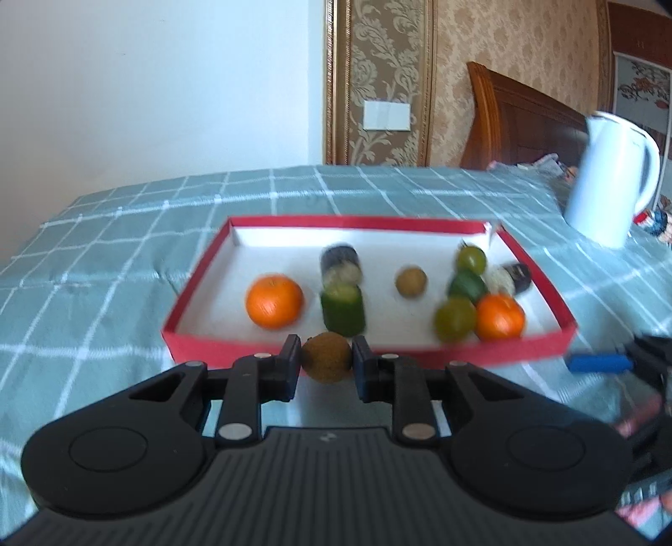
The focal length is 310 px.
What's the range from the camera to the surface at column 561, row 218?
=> 48.7 centimeters.
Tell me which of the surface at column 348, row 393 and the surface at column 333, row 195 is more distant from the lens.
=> The surface at column 333, row 195.
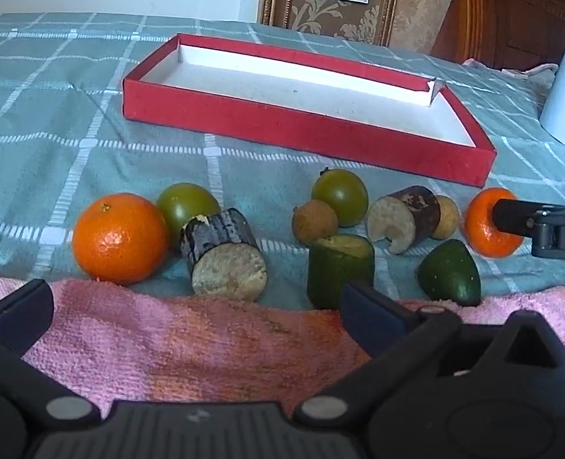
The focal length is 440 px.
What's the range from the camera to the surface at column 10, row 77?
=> 35.5 centimeters.
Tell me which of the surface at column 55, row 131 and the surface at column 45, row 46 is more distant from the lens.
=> The surface at column 45, row 46.
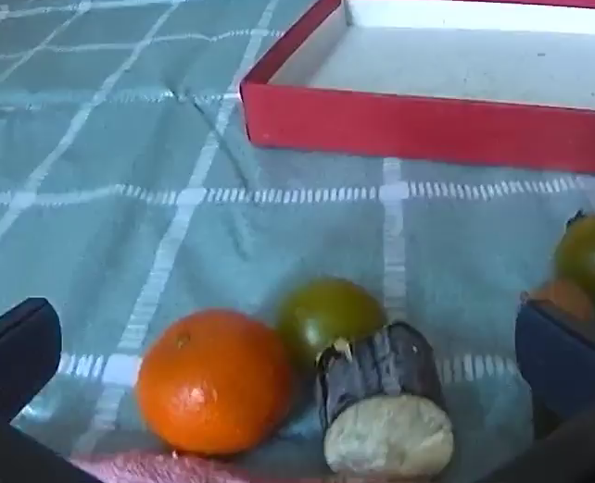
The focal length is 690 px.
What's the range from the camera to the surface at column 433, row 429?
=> 17.1 centimeters.
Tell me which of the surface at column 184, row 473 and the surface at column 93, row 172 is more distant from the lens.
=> The surface at column 93, row 172.
